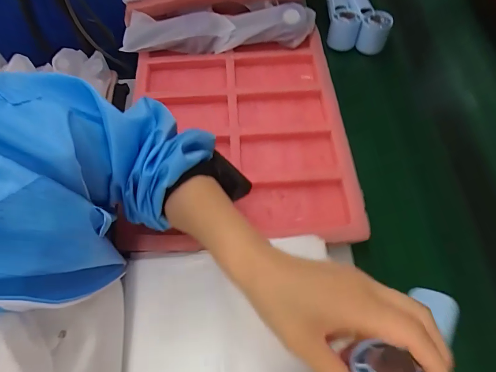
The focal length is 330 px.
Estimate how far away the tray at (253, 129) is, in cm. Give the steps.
Endpoints: (115, 228), (370, 228)
Actual size ≈ 40.6 cm
Apparent size = 370 - 115 = 255 px
Distance = focal length * actual size / apparent size = 330 * 40.6 / 255 = 52.5 cm
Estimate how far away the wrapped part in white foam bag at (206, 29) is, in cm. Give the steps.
Endpoints: (123, 35), (314, 24)
Actual size ≈ 34.9 cm
Apparent size = sqrt((314 - 123)^2 + (35 - 24)^2) = 191 px
Distance = focal length * actual size / apparent size = 330 * 34.9 / 191 = 60.3 cm
